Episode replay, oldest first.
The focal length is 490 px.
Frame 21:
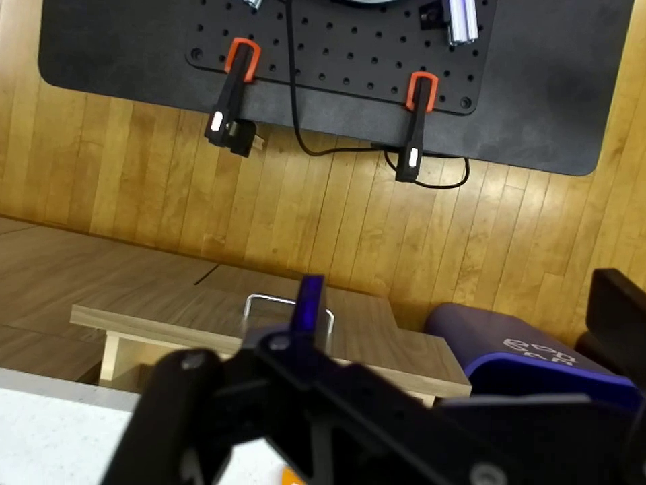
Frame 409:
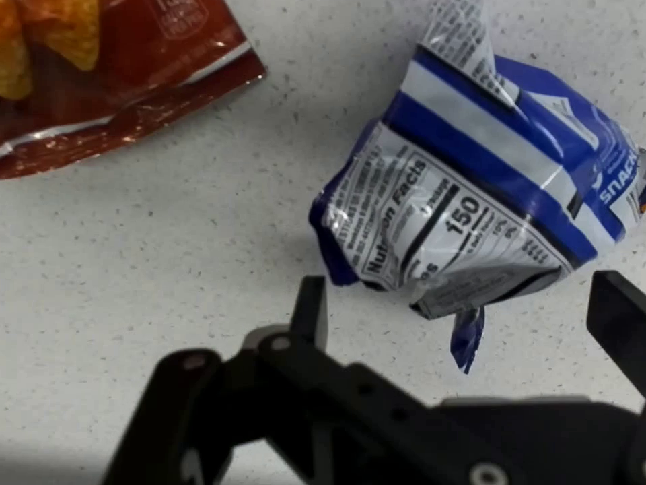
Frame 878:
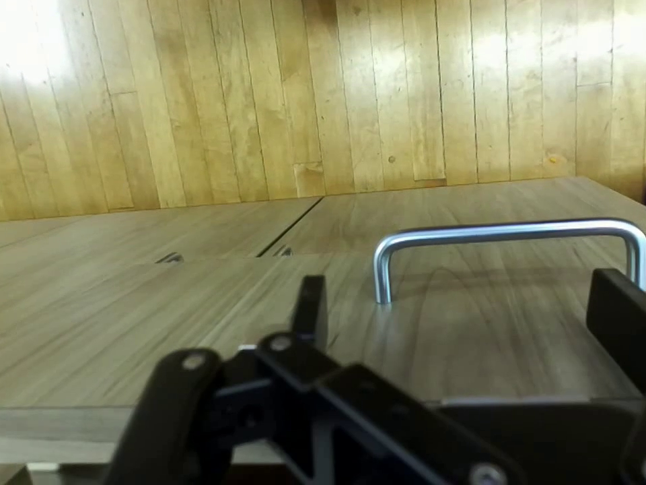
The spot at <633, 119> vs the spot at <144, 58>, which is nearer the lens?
spot at <633, 119>
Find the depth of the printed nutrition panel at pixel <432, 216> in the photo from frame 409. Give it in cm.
14
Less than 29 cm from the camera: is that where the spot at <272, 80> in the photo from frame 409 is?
Yes.
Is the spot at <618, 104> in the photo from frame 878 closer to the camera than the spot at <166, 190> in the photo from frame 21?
Yes.
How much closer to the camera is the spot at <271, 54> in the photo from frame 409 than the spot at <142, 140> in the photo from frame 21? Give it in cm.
111
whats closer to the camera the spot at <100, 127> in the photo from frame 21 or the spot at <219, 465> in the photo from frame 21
spot at <219, 465> in the photo from frame 21
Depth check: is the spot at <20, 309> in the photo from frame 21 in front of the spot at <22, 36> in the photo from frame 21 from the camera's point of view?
Yes.
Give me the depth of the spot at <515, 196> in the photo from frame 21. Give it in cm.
129
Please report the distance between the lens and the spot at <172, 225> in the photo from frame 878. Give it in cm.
77
